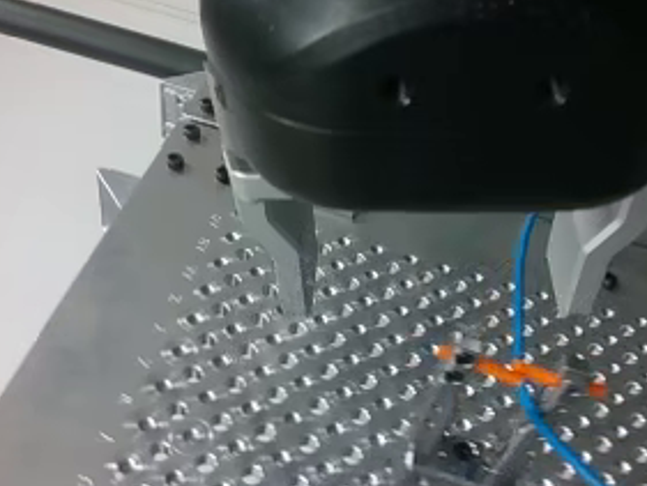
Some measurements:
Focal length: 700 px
Give the depth of the point at (70, 371) relative to the camera. Answer in mm. Tell me briefly. -> It's roughly 324 millimeters from the lens.
depth of the point at (171, 388)
Answer in mm. Tell me briefly. -> It's 325 millimeters away.
Guess how far the point at (535, 482) is from the lens. Answer in mm. Tell me briefly. -> I'd estimate 315 millimeters.
i need the depth for the point at (332, 316)
Answer in mm. Tell me briefly. -> Maybe 366 millimeters.
